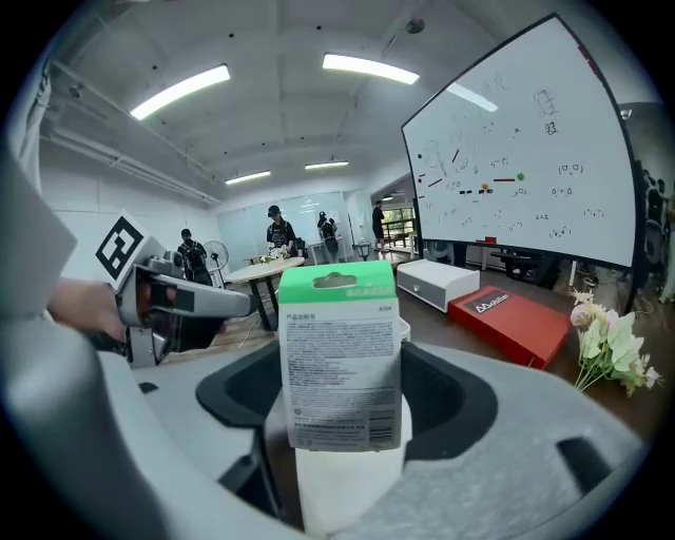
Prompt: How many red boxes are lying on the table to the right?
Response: There is one red box on the table.

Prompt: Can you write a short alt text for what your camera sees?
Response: Fisheye view of a packaged item in a workshop with a large whiteboard

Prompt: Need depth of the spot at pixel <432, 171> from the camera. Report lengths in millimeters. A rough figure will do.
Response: 831

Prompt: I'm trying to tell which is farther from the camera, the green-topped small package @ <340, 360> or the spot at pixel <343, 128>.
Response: spot at pixel <343, 128>

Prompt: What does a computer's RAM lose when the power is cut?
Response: The data stored in it

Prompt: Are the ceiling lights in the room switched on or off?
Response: The ceiling lights are switched on.

